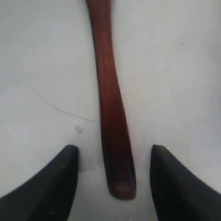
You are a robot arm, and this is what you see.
[INFO] pre-approach TCP alignment for the spoon @ (110, 115): 0.002 m to the left, then 0.028 m up
[INFO] depth reading for the spoon @ (110, 115): 0.107 m
